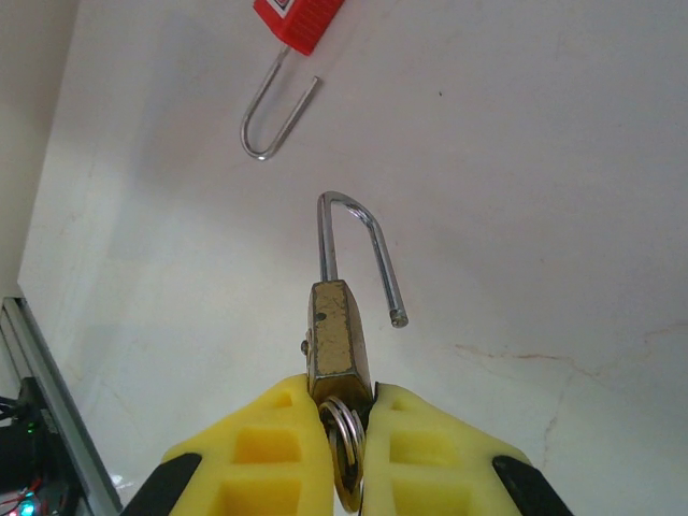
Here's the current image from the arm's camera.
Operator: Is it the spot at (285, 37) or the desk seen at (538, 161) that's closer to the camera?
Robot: desk seen at (538, 161)
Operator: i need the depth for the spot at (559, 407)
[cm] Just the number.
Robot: 12.1
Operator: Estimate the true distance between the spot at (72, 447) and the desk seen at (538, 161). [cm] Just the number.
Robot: 43.1
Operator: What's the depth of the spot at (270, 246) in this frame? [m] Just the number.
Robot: 0.218
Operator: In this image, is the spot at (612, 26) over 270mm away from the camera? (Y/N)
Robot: N
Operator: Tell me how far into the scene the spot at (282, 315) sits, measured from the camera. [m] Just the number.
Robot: 0.205
